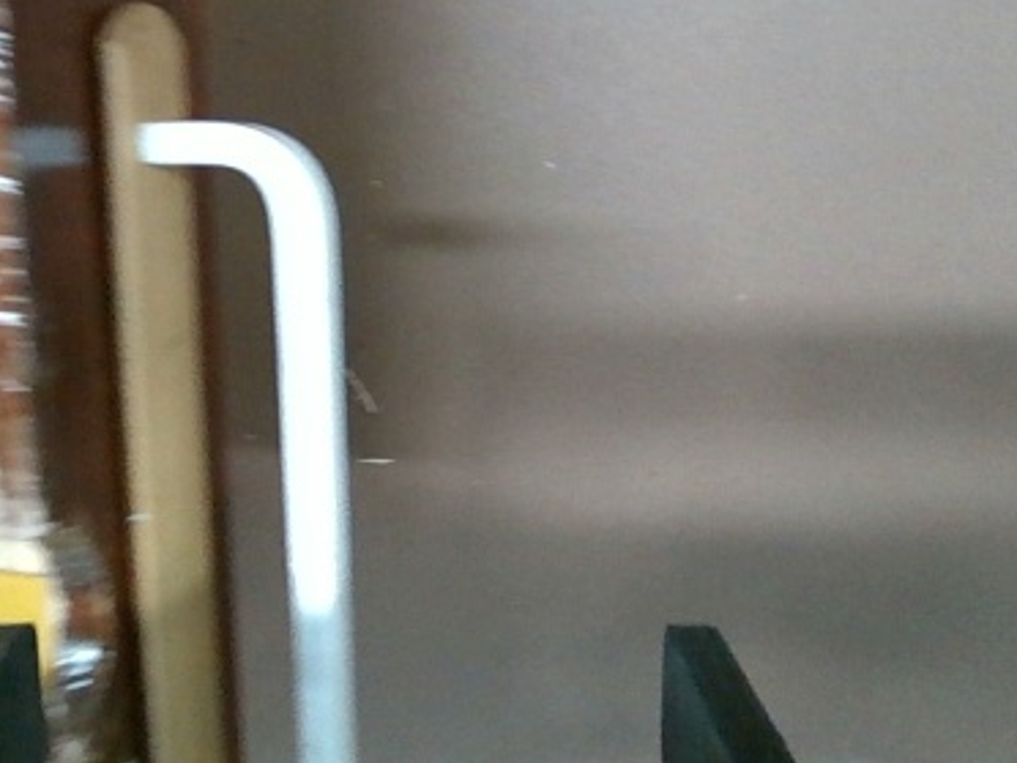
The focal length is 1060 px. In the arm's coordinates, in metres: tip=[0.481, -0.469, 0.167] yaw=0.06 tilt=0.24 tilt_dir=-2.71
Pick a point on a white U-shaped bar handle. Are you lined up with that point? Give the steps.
White U-shaped bar handle: pixel (280, 168)
Spot straight below the gripper: (509, 351)
Error right in the image: about -0.015 m
Error up in the image: about 0.073 m
Image right, in the arm's axes = (cos(yaw), sin(yaw)) = (cos(0.06), sin(0.06)) = (0.998, 0.060)
Image up, in the arm's axes = (-sin(yaw), cos(yaw)) = (-0.060, 0.998)
Move = error right * image right + error up * image up = -0.015 * (0.998, 0.060) + 0.073 * (-0.060, 0.998) = (-0.019, 0.072) m
New position = tip + move = (0.481, -0.469) + (-0.019, 0.072) = (0.462, -0.397) m
Distance to move = sqrt((-0.019)^2 + 0.072^2) = 0.074 m
Lined up (within 0.02 m)? 0.074 >= 0.02, so no
